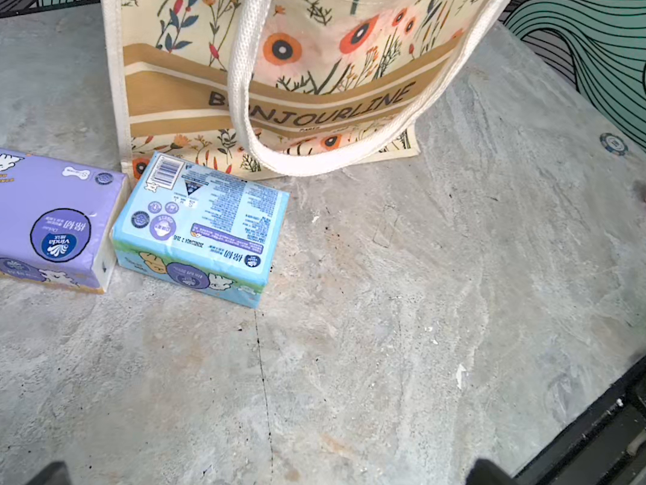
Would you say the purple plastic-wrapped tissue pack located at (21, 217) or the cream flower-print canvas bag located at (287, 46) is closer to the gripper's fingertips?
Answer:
the cream flower-print canvas bag
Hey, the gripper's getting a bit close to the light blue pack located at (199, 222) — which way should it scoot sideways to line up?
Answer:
left
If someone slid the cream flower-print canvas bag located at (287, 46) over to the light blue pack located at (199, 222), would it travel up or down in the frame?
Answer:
down
